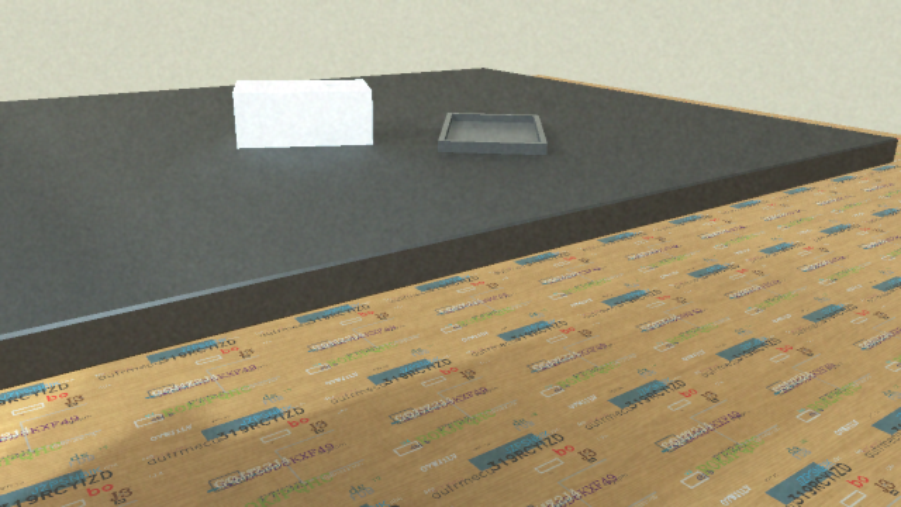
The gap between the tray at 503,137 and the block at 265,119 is 71 millimeters.
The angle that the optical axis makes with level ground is 20 deg.
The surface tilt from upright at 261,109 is 0 deg.
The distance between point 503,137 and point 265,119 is 256 millimeters.
